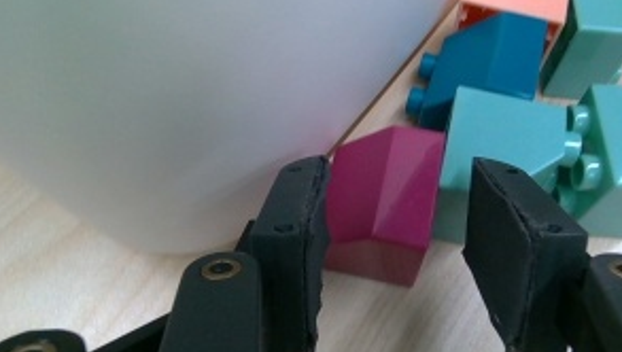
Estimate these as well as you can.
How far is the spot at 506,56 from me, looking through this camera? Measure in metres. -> roughly 0.125 metres
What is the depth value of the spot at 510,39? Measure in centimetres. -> roughly 12.7 centimetres
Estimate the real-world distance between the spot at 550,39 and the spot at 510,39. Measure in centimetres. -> roughly 1.8 centimetres
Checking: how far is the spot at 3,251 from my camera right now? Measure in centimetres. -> roughly 14.4 centimetres
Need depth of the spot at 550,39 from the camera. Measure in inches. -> roughly 5.3 inches
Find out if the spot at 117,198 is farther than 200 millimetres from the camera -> nope
